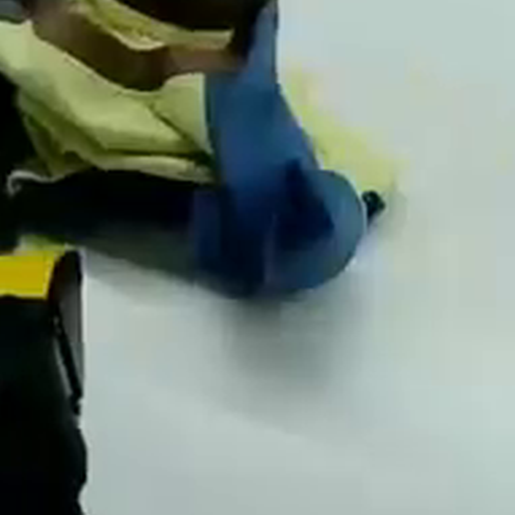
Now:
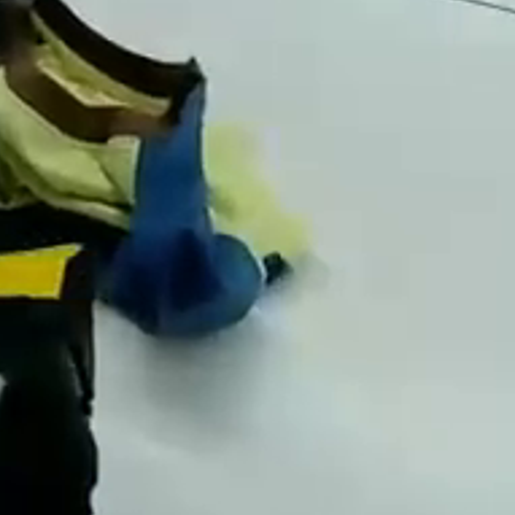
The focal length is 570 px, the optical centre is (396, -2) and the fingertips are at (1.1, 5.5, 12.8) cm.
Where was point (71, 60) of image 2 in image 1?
[107, 6]
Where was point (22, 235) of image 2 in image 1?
[69, 209]
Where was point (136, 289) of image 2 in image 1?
[226, 245]
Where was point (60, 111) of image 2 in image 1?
[105, 58]
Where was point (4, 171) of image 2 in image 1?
[42, 138]
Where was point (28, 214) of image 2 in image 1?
[75, 183]
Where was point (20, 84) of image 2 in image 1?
[53, 36]
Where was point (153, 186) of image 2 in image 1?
[231, 123]
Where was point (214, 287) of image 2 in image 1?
[325, 224]
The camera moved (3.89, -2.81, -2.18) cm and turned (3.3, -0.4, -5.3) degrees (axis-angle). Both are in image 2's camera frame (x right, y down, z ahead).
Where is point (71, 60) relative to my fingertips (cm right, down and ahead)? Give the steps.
Same point in image 1: (107, 6)
Lens distortion: too large to triangulate
Depth by eye ≈ 26.2 cm
Right of the camera ≈ -17.0 cm
Down from the camera ≈ 3.3 cm
From the fingertips = (right, down, depth) - fingertips = (-17.0, 3.3, 26.2) - (1.1, 5.5, 12.8) = (-18.1, -2.2, 13.4) cm
Would closing now pinch that exact spot? no
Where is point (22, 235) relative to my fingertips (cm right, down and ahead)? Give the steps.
Same point in image 1: (69, 209)
Lens distortion: too large to triangulate
Depth by eye ≈ 21.4 cm
Right of the camera ≈ -18.0 cm
Down from the camera ≈ 11.5 cm
From the fingertips = (right, down, depth) - fingertips = (-18.0, 11.5, 21.4) - (1.1, 5.5, 12.8) = (-19.1, 6.0, 8.6) cm
Would closing now pinch that exact spot? no
